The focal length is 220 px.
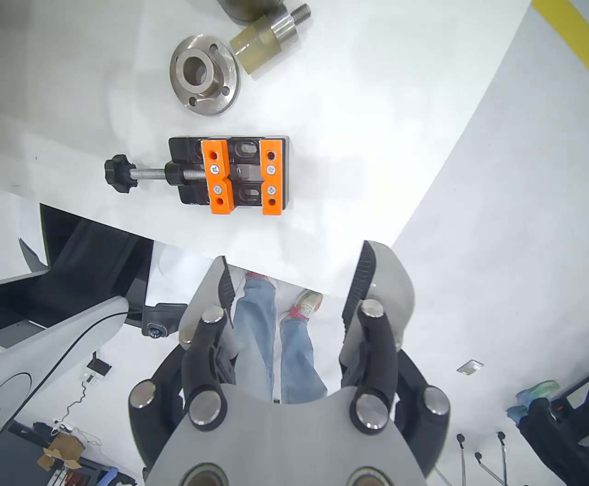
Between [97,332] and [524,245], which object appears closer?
[97,332]

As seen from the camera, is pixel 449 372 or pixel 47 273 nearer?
pixel 47 273

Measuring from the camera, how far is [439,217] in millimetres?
900

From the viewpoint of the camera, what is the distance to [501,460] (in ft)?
5.833

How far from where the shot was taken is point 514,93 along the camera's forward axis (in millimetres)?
710

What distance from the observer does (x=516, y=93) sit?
70.8 centimetres

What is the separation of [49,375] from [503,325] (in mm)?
1761

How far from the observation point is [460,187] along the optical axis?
0.852 m

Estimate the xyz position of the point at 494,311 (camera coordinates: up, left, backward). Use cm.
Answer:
(-34.1, -104.7, -111.0)

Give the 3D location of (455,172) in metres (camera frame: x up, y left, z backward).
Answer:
(0.277, -0.628, -0.826)

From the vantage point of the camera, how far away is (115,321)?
558mm

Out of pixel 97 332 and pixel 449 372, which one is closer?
pixel 97 332

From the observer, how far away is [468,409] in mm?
1461

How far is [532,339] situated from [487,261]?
69.6 cm

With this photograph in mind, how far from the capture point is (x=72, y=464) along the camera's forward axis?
1.916 metres

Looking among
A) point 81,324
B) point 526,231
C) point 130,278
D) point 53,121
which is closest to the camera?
point 53,121

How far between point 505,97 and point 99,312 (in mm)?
1385

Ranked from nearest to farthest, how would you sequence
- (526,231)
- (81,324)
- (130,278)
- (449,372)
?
1. (81,324)
2. (130,278)
3. (526,231)
4. (449,372)

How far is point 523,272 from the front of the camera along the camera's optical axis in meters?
1.016

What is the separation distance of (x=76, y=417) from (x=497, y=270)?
9.945ft

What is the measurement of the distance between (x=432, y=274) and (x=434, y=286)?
0.238 feet

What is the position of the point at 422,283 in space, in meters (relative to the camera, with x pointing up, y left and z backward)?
(-0.184, -0.612, -1.040)

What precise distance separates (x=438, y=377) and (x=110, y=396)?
7.201 feet
